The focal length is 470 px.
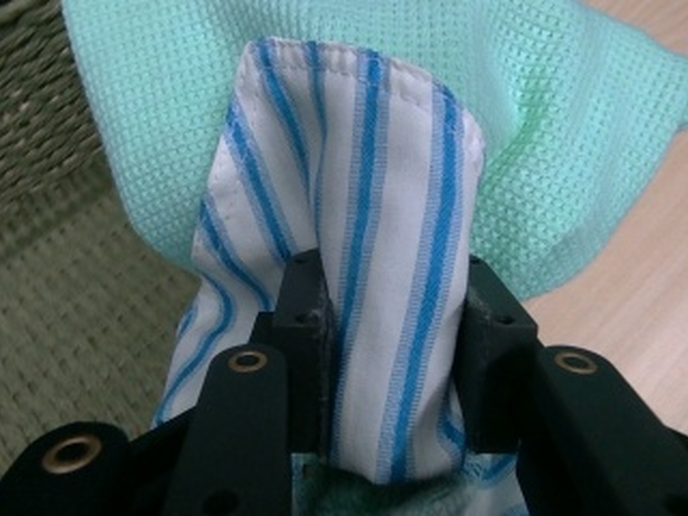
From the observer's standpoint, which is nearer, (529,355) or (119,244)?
(529,355)

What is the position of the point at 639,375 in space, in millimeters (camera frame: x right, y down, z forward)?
(176, 70, 276)

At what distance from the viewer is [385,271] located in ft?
0.266

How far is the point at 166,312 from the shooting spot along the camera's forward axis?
0.291m

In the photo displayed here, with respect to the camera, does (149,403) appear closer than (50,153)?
Yes

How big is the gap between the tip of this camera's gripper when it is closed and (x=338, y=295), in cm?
3.0

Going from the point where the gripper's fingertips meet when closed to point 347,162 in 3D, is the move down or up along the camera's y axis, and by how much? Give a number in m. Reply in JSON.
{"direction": "up", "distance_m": 0.024}

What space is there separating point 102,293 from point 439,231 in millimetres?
277

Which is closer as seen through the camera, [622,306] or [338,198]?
[338,198]

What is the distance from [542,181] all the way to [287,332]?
60 millimetres

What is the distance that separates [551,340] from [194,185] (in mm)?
252

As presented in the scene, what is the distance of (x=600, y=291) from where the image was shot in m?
0.293

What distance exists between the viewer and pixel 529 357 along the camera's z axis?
7.4 cm

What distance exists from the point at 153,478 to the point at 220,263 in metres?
0.049

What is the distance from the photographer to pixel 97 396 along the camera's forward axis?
0.274 metres

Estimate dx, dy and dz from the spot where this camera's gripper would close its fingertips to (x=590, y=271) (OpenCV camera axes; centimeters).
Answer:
(14.8, 0.1, 18.4)

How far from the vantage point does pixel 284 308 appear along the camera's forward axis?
0.257 feet

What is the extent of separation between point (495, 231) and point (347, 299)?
0.122 feet

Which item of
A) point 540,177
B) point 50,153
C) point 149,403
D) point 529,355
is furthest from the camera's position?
point 50,153

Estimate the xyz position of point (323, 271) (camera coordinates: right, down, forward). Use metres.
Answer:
(-0.004, 0.003, 0.090)

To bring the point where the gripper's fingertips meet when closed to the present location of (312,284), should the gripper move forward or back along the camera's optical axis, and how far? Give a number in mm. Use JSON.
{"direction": "back", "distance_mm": 28}

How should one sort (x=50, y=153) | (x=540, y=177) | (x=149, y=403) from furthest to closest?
1. (x=50, y=153)
2. (x=149, y=403)
3. (x=540, y=177)

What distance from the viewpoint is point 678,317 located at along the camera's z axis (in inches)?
11.29

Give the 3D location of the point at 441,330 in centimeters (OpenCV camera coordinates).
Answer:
(1.7, 1.3, 8.2)

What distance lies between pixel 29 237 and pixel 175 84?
28.0cm

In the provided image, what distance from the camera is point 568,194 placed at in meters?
0.095

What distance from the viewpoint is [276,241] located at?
0.100m
